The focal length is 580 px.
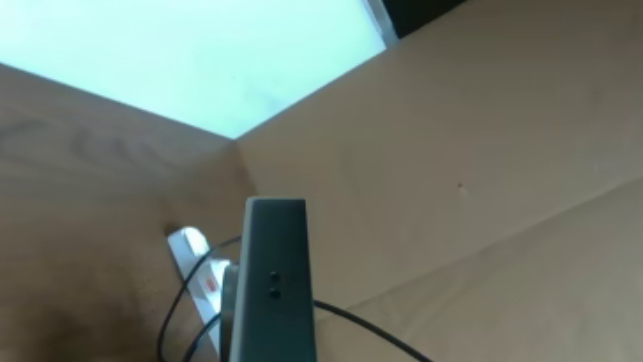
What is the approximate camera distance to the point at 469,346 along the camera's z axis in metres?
1.05

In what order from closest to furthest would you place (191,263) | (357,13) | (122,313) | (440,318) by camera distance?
(122,313) < (191,263) < (357,13) < (440,318)

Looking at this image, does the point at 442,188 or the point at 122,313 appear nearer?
the point at 122,313

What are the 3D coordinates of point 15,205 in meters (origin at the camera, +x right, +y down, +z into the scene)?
(-0.287, 0.023, 0.516)

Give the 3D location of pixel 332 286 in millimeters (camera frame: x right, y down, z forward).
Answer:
(21, 211, 1128)

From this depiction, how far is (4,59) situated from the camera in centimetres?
60.6

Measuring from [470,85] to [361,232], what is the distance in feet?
1.09

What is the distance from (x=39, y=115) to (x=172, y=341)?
0.29 metres

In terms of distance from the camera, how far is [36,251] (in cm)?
51.1

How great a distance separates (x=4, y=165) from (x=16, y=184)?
0.02 m

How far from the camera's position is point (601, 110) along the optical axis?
39.83 inches

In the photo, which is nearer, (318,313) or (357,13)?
(357,13)

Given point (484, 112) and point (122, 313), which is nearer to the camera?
point (122, 313)

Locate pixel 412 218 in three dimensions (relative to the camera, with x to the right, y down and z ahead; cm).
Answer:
(16.8, 7.1, 109.1)

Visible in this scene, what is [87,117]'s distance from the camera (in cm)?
71.2

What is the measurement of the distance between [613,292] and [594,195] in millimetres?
168

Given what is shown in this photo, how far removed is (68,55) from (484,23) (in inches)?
28.66

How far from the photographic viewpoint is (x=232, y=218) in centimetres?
99.3

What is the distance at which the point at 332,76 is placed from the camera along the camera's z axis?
45.00 inches

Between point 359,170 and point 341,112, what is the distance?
0.12 meters

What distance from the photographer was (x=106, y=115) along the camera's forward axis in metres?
0.76

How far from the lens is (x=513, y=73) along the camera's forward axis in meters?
1.06

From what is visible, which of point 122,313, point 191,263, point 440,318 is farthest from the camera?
point 440,318
